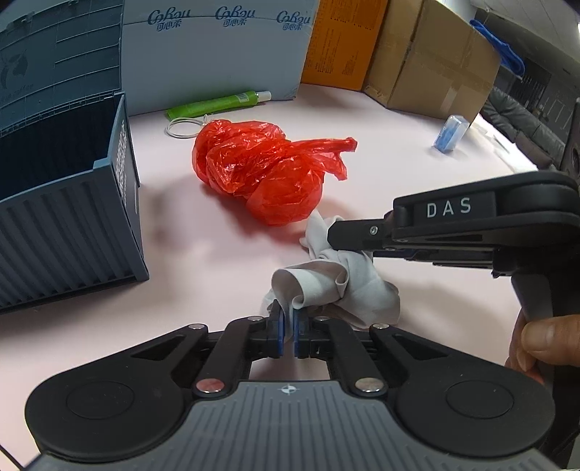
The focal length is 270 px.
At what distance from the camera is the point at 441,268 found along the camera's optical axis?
0.714ft

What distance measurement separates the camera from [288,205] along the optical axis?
0.18 m

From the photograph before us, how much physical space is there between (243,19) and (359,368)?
0.38 meters

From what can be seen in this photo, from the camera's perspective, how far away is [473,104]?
1.810 feet

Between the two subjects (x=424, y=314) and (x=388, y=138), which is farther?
(x=388, y=138)

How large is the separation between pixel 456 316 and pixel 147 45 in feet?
1.42

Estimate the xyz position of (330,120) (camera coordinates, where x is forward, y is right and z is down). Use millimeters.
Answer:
(372, 61, -182)

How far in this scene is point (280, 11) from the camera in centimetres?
26.6

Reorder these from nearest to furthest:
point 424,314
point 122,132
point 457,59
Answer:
point 122,132, point 424,314, point 457,59

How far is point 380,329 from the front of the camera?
9.3cm

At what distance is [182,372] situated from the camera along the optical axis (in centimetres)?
6.9

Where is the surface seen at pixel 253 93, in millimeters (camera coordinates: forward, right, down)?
(346, -50, -215)

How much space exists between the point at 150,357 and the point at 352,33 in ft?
1.93

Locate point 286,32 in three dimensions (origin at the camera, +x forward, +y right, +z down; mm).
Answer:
(295, -4, -295)

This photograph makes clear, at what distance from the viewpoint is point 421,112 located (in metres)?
0.52

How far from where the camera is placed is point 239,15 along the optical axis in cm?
25.0

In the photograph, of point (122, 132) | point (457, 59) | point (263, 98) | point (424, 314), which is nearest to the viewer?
point (122, 132)

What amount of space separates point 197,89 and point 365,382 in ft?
1.24

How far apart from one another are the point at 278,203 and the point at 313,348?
4.19 inches

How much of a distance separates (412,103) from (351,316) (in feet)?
1.73

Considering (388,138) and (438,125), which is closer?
(388,138)

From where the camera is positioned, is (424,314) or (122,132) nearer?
(122,132)

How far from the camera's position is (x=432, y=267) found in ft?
0.71
